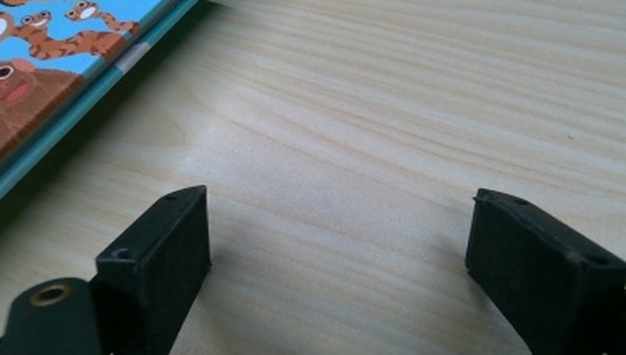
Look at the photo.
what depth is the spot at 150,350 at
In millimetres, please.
roughly 61 mm
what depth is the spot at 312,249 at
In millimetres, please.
roughly 104 mm
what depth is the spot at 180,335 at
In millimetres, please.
roughly 92 mm
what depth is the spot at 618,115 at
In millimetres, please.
roughly 132 mm
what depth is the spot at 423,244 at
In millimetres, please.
roughly 106 mm
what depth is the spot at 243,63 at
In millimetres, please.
roughly 142 mm
